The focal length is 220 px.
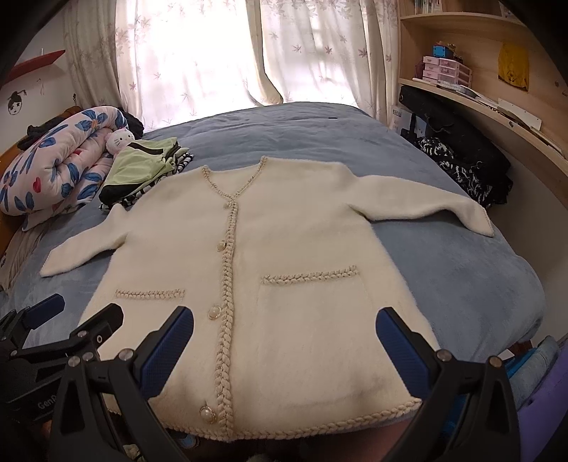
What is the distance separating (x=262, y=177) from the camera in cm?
53.0

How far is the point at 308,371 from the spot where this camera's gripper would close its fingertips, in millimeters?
120

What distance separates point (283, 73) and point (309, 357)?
1.435m

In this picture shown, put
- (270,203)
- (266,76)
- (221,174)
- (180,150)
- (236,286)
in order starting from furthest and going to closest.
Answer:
1. (266,76)
2. (180,150)
3. (221,174)
4. (270,203)
5. (236,286)

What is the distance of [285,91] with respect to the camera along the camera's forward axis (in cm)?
112.6

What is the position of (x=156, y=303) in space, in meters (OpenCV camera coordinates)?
(-0.194, 0.088, 0.278)

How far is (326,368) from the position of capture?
200 millimetres

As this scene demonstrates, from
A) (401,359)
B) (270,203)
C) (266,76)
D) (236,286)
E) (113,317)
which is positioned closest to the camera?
(401,359)

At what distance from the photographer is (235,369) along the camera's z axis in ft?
0.664

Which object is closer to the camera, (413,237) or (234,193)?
(413,237)

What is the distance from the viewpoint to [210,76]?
995 millimetres

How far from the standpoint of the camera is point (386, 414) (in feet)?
0.499

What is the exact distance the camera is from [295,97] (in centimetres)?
116.8

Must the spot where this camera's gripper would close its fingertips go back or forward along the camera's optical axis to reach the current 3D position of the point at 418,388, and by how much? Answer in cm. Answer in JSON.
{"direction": "back", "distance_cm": 7.1}

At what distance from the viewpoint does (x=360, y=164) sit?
56.8 centimetres

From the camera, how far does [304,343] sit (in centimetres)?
22.5

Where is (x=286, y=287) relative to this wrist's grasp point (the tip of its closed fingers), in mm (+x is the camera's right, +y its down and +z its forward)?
(1, 21, 163)

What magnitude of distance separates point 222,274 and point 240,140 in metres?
0.618

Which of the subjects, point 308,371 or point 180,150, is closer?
point 308,371

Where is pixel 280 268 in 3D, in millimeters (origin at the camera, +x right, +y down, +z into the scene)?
(-6, 34, 321)

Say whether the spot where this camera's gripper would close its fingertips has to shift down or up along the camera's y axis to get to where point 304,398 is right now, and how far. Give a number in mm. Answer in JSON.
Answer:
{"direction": "down", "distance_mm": 117}

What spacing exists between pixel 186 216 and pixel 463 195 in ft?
2.385

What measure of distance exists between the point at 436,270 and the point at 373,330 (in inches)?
6.61

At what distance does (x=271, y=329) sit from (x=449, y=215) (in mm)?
448

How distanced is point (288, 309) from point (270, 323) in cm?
3.0

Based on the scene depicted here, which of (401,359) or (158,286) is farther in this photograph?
(158,286)

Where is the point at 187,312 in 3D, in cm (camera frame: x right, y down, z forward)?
(-5.1, 3.5, 10.2)
